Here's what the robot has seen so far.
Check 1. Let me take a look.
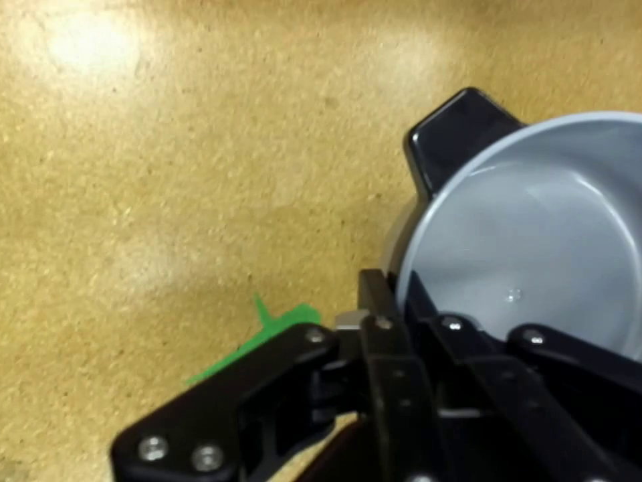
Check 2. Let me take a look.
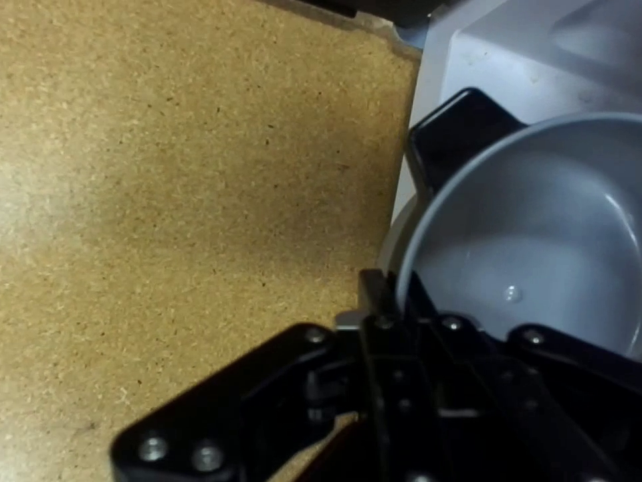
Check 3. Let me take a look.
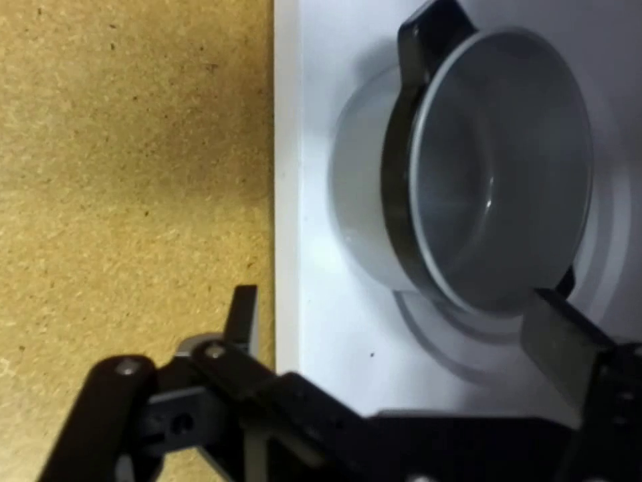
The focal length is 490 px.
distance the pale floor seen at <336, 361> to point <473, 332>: 4.2 in
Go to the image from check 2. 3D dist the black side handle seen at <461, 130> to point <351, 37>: 6.8 in
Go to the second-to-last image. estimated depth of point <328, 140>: 12.2 in
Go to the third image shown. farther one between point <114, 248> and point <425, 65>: point <114, 248>
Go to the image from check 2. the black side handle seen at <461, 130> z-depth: 6.6 in
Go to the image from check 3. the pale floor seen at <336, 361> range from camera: 10.7 in
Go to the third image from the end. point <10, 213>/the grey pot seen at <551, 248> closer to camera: the grey pot seen at <551, 248>
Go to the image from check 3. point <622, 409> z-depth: 3.6 in
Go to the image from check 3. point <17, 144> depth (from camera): 9.0 in
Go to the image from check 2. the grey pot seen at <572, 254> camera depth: 7.9 in
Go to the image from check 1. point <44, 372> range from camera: 9.3 in
